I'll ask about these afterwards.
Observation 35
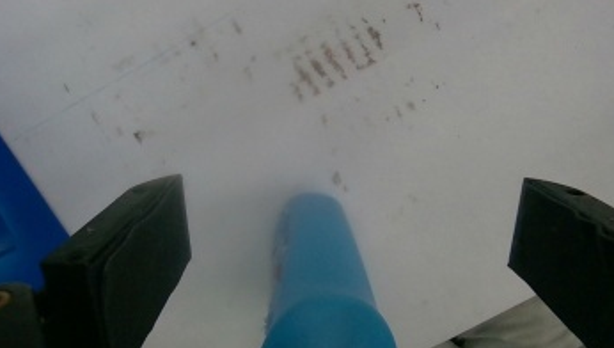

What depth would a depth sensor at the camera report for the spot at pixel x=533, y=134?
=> 278 mm
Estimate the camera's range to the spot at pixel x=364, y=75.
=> 267 mm
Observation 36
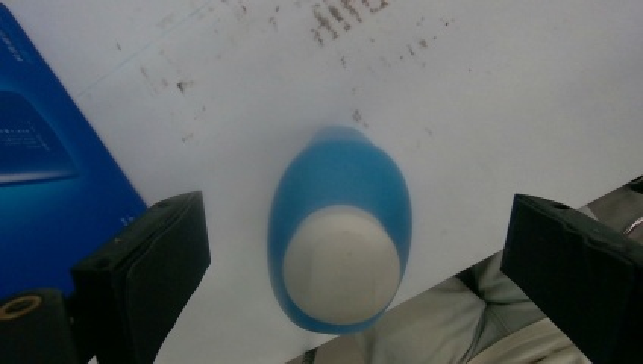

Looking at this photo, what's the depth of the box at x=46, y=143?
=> 221 mm
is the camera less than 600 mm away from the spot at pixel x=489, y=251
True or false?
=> true
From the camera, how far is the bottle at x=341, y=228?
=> 89 mm
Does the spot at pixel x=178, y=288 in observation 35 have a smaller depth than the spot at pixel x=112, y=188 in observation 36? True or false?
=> false
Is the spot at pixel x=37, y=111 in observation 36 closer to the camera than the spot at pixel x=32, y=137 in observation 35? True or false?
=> true
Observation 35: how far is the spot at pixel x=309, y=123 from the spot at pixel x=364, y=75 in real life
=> 51 mm
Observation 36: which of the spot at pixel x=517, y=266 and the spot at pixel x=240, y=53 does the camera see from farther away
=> the spot at pixel x=240, y=53
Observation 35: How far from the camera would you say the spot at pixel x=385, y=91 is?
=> 270 mm
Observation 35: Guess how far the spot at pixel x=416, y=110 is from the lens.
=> 273 mm
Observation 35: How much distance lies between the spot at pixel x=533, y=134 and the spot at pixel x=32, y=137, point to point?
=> 358 mm
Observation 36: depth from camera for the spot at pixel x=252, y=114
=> 267 mm
